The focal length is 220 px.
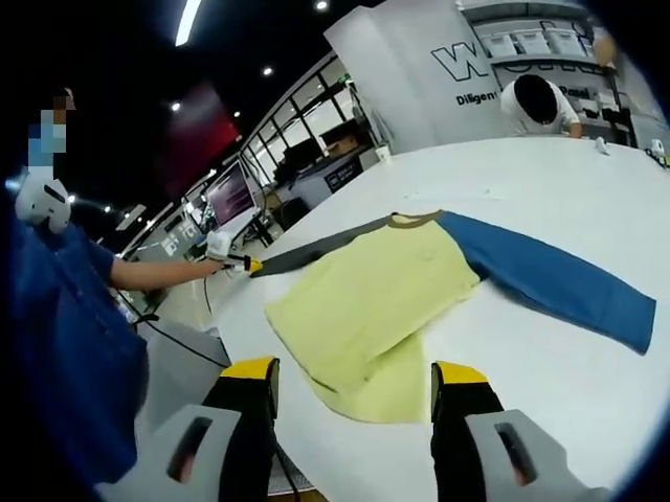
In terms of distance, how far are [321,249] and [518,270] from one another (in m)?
0.450

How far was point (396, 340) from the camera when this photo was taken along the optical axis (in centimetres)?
24.5

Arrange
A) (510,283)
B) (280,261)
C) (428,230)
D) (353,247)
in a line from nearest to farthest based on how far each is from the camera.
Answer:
1. (510,283)
2. (428,230)
3. (353,247)
4. (280,261)

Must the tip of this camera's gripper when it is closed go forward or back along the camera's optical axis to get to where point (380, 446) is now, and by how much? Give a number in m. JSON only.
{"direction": "forward", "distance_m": 0.030}

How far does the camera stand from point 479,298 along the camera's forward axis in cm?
24.0

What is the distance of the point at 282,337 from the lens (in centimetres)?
35.8

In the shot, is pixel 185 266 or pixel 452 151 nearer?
pixel 185 266

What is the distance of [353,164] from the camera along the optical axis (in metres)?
2.353

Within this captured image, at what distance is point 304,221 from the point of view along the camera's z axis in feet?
2.856

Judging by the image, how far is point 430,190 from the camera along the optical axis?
554mm

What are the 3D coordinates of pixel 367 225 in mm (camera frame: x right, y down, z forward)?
(58, -92, 553)

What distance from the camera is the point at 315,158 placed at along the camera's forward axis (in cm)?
283.2

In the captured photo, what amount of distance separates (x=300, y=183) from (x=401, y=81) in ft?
5.923

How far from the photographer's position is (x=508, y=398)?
5.21 inches

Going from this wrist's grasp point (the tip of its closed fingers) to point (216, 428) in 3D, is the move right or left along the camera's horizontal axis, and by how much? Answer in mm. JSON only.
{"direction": "left", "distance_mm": 52}

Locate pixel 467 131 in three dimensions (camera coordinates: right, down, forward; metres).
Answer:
(1.436, -1.537, 1.967)

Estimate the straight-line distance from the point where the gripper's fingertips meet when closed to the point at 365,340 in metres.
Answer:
0.154

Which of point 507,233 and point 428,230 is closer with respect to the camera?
point 507,233

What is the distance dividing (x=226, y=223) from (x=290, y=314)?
0.834m

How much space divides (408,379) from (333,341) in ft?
0.415

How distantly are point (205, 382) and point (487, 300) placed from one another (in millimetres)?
445

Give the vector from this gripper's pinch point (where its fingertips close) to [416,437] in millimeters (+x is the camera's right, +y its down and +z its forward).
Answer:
(56, 111, 23)

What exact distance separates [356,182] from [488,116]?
6.963 ft

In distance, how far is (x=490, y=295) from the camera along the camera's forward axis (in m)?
0.234

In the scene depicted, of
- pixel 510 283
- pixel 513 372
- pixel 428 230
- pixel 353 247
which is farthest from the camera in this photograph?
pixel 353 247

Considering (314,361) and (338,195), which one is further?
(338,195)

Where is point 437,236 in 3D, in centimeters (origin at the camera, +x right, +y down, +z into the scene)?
(16.7, -4.5, 37.7)
